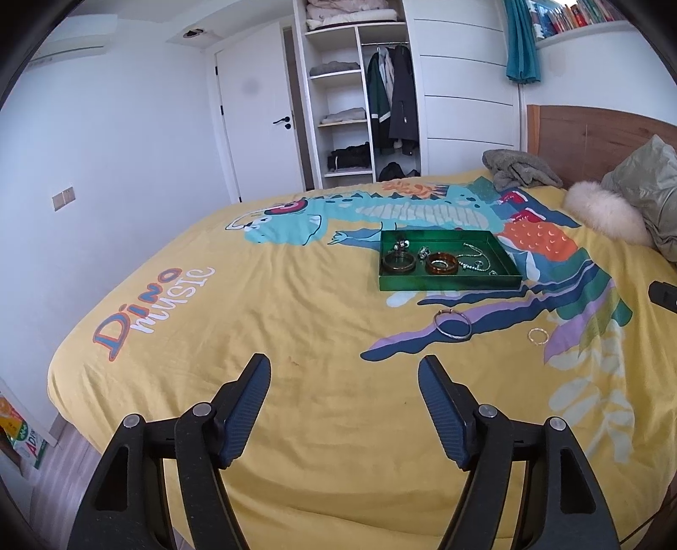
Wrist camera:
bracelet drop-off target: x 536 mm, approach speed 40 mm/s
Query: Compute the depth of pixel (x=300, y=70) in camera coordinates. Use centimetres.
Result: Approximately 133.1 centimeters
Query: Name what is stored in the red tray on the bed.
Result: The tray is green; it holds jewellery.
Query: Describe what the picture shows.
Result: Two dark gripper arms reach over a bed with a dinosaur-themed cover, where a tray of jewellery sits with a couple of ring-shaped pieces lying nearby, and a door and an open wardrobe are in the background.
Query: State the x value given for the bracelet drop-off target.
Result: 536 mm
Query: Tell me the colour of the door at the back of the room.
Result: The door is white.
